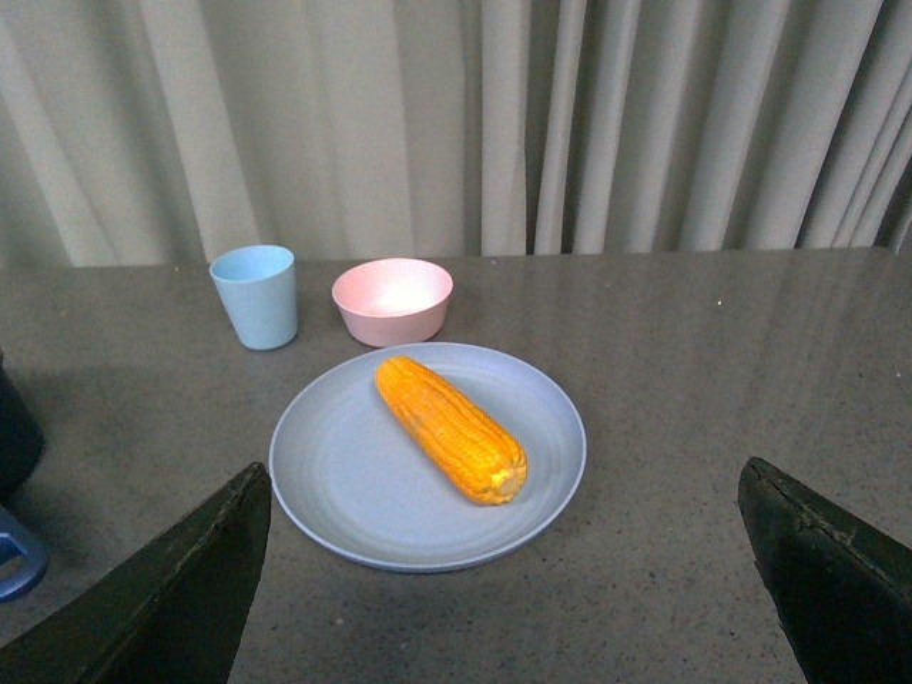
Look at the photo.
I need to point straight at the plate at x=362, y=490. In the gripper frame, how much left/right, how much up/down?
7 centimeters left and 21 centimeters down
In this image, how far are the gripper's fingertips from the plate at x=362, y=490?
Approx. 31 centimeters
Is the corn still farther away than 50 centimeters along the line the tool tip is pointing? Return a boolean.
False
